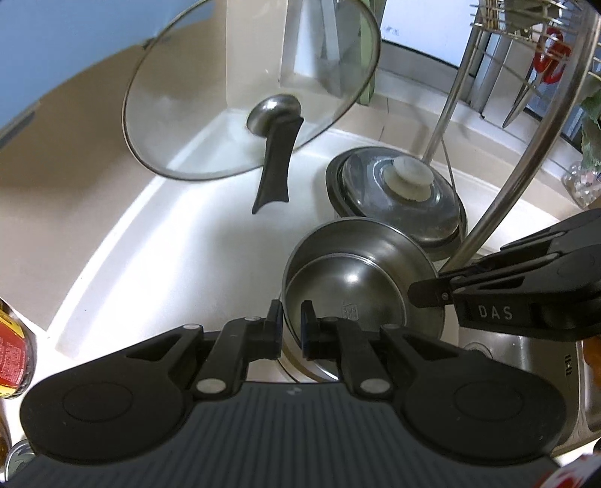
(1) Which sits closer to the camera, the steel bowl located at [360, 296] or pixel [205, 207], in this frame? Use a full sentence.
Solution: From the camera's viewpoint, the closer of the steel bowl located at [360, 296] and pixel [205, 207] is the steel bowl located at [360, 296].
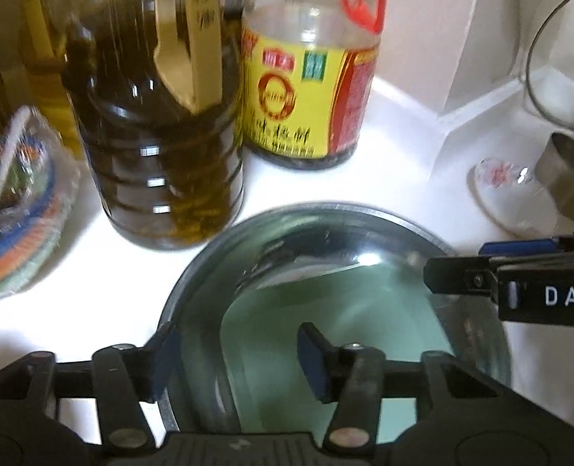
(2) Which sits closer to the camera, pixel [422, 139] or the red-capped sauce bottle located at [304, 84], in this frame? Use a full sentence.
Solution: From the camera's viewpoint, the closer of pixel [422, 139] and the red-capped sauce bottle located at [304, 84] is the red-capped sauce bottle located at [304, 84].
